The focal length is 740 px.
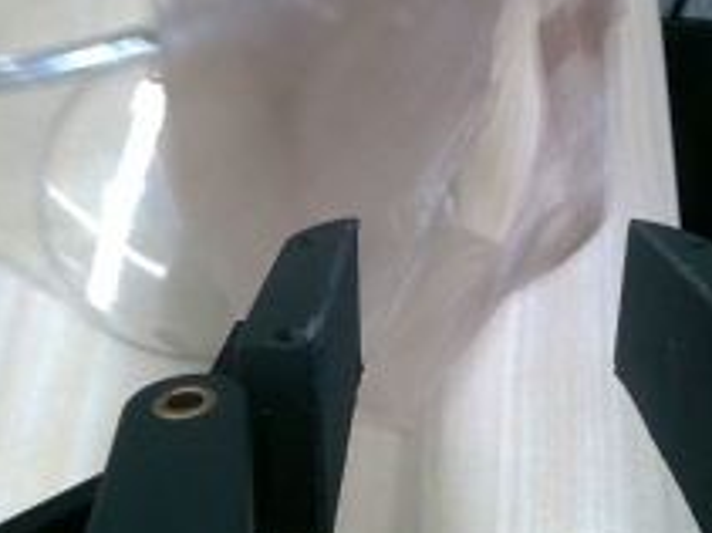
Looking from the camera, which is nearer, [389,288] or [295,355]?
[295,355]

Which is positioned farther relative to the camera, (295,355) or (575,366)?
(575,366)

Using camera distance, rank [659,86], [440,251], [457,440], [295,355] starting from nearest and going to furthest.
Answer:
[295,355]
[457,440]
[440,251]
[659,86]

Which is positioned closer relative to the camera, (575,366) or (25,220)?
(575,366)

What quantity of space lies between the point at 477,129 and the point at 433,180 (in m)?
0.026

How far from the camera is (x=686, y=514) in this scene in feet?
0.675

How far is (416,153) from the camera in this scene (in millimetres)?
245

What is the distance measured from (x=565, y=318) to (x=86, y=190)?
0.555 ft

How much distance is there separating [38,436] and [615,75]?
0.755 feet

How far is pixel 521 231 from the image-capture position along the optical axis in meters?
0.241

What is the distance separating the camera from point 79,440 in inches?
9.03

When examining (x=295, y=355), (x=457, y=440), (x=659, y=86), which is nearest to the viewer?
(x=295, y=355)

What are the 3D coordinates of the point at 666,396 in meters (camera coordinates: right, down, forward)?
(0.039, 0.016, 0.088)

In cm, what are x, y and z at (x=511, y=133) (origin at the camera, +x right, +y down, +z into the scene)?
(5.6, -4.8, 25.7)

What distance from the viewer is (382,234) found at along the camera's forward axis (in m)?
0.240

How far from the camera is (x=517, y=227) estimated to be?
9.51 inches

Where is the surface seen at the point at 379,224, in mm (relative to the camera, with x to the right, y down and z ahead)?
(8, -14, 241)

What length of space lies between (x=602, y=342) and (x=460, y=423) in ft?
0.171

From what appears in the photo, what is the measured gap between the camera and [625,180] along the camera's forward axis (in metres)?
0.248

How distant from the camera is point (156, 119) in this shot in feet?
0.894

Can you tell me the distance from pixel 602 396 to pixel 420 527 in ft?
0.221

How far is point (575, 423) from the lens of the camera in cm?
21.8

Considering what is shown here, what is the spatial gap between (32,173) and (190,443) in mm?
232
